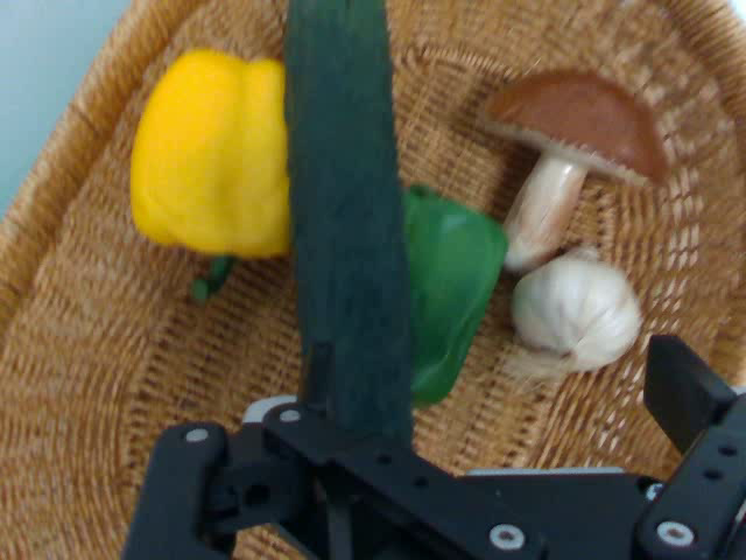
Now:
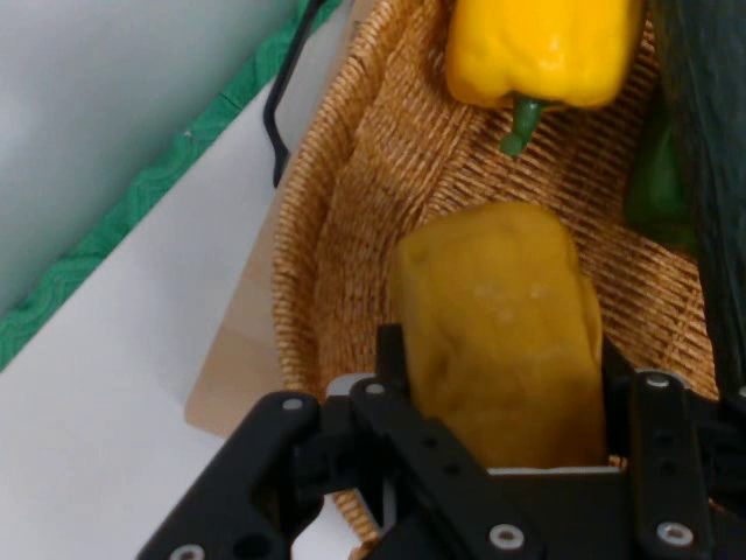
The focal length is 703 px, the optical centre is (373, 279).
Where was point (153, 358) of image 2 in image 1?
out of view
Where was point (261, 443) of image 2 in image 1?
on the gripper
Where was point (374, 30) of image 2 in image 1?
[31, 191]
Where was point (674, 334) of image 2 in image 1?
hidden
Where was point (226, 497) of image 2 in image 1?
on the gripper
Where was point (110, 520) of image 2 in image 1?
out of view
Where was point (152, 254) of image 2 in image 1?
out of view
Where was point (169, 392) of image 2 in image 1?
out of view
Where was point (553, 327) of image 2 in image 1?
out of view
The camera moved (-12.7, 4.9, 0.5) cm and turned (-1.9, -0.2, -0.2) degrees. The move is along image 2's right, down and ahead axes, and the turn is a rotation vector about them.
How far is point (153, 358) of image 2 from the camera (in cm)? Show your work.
Same point in image 1: out of view, so can't triangulate
Estimated depth ≈ 32.6 cm
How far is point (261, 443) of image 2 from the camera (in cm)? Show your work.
Same point in image 1: it moves with the camera, so can't triangulate
Estimated depth ≈ 12.7 cm
